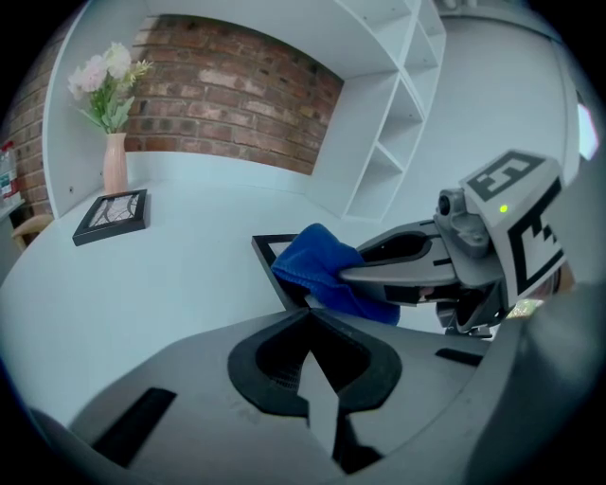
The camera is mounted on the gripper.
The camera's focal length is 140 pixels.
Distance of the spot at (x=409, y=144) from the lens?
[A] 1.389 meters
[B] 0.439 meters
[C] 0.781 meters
[B]
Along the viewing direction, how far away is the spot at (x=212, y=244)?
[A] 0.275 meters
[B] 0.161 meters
[B]
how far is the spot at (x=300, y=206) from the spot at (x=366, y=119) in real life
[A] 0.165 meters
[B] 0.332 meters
[B]
